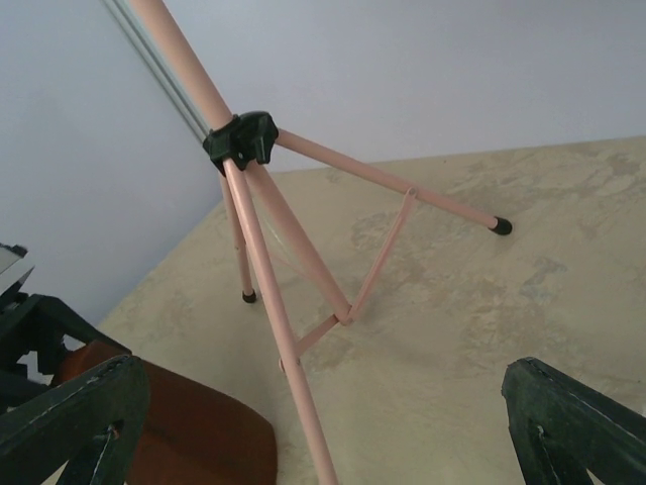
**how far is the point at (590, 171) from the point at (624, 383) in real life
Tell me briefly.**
I'd say 28.0 centimeters.

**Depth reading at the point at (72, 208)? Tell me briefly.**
76.1 centimeters.

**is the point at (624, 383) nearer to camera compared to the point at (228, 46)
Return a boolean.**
true

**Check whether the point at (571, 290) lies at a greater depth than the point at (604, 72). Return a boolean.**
false

